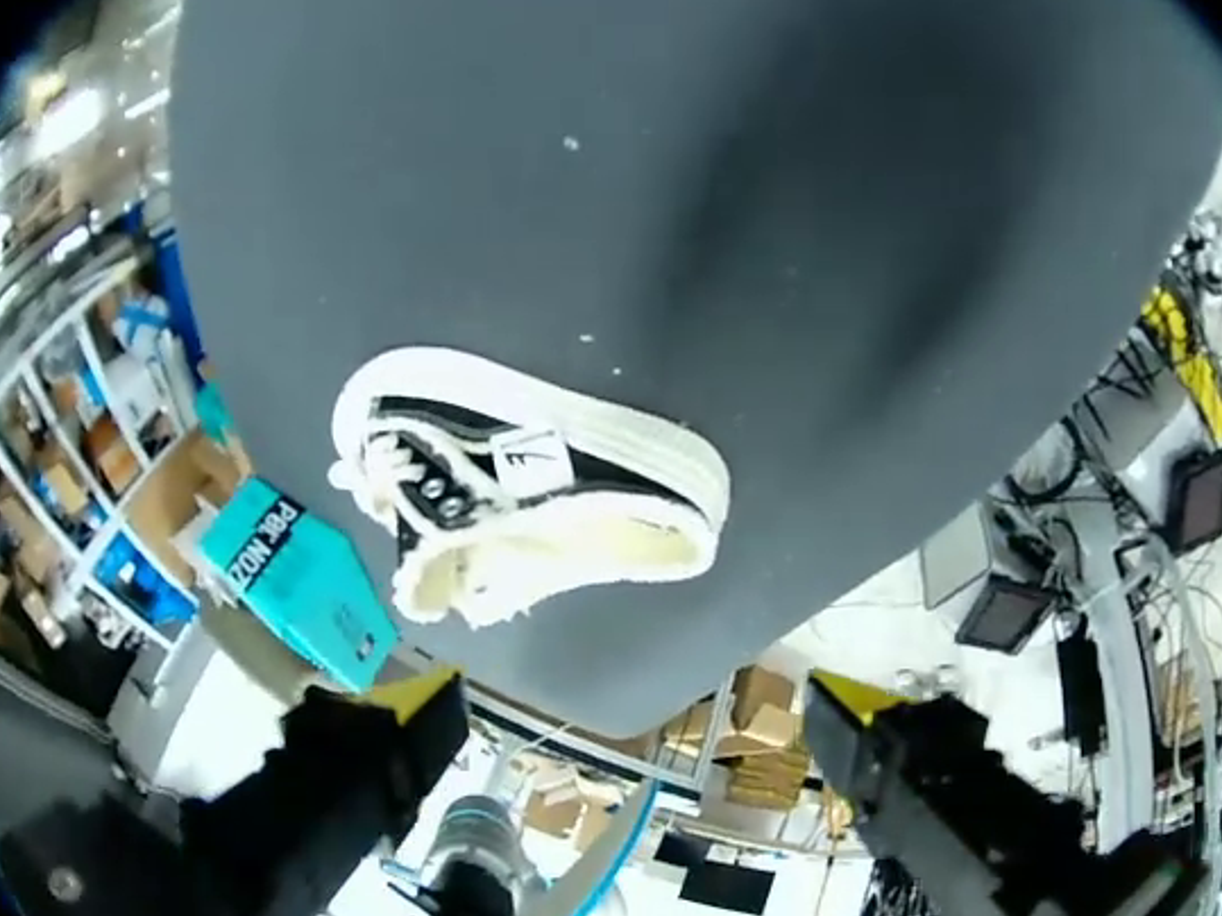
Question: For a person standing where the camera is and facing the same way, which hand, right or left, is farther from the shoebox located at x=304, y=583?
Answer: right

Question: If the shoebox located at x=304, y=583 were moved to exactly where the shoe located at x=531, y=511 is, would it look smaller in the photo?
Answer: no

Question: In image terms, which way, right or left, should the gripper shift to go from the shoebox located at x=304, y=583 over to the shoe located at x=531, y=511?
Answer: right

